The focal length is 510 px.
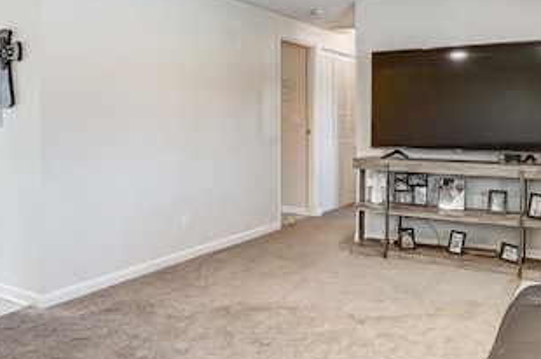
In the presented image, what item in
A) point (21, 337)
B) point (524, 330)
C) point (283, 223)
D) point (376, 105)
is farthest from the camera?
point (283, 223)

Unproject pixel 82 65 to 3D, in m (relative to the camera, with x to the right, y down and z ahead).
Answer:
(-1.27, -0.78, 3.43)

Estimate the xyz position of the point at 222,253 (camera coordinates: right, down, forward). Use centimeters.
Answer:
(-42, 64, 462)

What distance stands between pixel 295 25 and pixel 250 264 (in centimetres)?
288

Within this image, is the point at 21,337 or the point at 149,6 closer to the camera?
the point at 21,337

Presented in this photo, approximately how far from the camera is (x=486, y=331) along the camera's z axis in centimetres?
293

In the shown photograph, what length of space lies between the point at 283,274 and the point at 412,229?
1.44 meters

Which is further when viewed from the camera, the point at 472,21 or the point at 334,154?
the point at 334,154

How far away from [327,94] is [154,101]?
119 inches

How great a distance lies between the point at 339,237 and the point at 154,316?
97.4 inches

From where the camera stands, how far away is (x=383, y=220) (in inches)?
200

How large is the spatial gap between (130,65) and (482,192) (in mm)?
3070

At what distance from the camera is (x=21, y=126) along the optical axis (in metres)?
3.33

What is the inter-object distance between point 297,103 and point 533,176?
3.14 meters

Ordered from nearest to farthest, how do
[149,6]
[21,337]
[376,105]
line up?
[21,337] < [149,6] < [376,105]

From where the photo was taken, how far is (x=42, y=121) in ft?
10.6

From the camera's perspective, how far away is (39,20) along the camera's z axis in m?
3.15

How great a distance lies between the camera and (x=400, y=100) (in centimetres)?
448

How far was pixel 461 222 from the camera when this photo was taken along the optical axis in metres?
4.25

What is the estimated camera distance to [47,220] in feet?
10.9

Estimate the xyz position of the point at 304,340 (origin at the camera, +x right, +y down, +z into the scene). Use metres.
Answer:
(0.18, 0.85, 2.82)

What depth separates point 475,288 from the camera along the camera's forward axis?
12.1ft

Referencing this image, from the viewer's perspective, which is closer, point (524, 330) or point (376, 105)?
point (524, 330)
